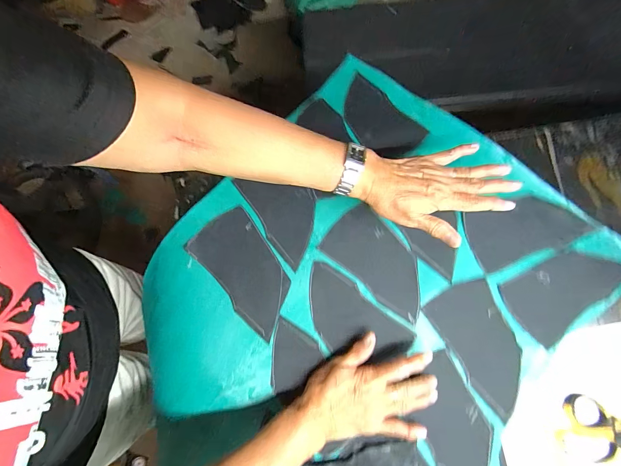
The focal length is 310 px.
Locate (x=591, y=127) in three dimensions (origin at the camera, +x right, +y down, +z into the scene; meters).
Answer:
(0.400, -0.150, 0.442)

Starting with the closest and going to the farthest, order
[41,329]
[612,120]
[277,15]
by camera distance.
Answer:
[41,329] < [612,120] < [277,15]

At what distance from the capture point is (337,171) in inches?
13.00

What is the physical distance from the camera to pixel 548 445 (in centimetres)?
38.1

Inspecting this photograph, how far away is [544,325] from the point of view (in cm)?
40.9

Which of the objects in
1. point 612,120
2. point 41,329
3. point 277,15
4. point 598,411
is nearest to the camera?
point 41,329

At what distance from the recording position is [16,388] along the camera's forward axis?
0.668 ft

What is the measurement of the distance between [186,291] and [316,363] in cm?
20.7

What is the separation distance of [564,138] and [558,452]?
41.4cm

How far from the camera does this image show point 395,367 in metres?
0.367

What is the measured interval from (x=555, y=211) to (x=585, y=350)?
0.183 metres

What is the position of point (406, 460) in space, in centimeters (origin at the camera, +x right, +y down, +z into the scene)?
(11.8, 27.9, 38.1)

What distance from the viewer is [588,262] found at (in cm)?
41.7

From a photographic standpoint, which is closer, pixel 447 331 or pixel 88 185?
pixel 447 331

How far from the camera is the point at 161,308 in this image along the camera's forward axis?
0.449 meters

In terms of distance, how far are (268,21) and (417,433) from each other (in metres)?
1.603

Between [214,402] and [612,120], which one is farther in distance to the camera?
[612,120]

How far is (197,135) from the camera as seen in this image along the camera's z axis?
28.8 centimetres

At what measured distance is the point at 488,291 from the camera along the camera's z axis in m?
0.419

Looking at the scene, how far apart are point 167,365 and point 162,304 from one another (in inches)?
3.30

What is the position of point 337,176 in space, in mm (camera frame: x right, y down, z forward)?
(29, -61, 332)

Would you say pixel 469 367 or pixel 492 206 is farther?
pixel 469 367

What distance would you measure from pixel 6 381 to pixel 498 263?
1.650 feet
